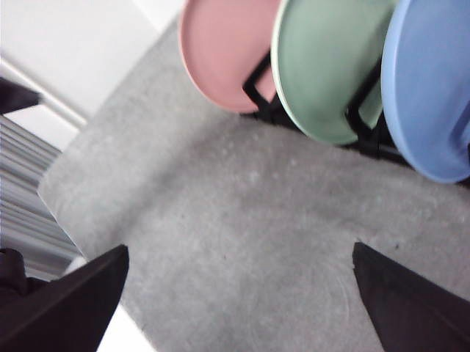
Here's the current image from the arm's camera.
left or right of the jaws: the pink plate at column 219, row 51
left

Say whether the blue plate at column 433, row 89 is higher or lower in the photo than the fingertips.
higher

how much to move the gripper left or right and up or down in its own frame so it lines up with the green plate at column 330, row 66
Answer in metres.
right 0.100 m / up 0.051 m

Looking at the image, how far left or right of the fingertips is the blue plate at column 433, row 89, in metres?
right 0.175 m

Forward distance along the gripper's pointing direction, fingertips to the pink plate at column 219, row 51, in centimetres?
about 40.6 cm

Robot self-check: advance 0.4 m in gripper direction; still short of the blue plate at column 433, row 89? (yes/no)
no

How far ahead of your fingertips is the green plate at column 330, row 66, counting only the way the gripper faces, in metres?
about 0.285 m

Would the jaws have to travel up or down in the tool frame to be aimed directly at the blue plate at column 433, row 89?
up

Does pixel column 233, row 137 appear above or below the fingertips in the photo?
above

